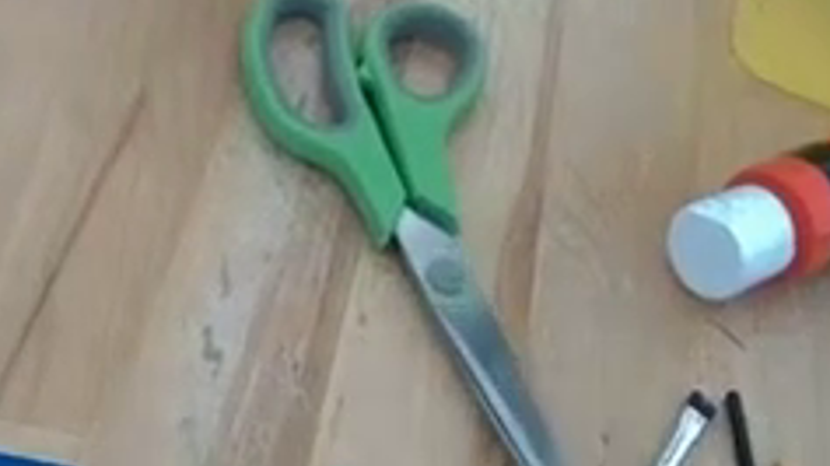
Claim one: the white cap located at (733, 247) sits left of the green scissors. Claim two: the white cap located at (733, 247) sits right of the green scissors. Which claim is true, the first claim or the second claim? the second claim
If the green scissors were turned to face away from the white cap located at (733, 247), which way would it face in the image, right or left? left
